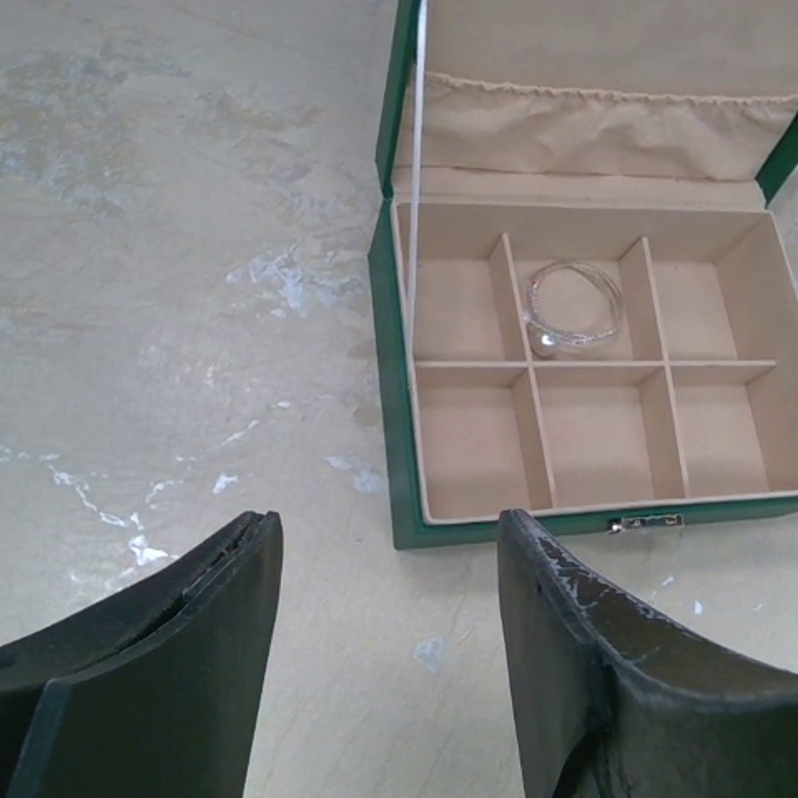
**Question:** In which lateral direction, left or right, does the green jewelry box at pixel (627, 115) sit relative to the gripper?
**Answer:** Right.

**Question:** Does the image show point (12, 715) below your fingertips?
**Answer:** Yes.

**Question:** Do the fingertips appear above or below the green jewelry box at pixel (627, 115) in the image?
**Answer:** In the image, the fingertips are below the green jewelry box at pixel (627, 115).

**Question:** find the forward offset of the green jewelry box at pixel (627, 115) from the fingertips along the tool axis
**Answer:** The green jewelry box at pixel (627, 115): 26.9 cm.

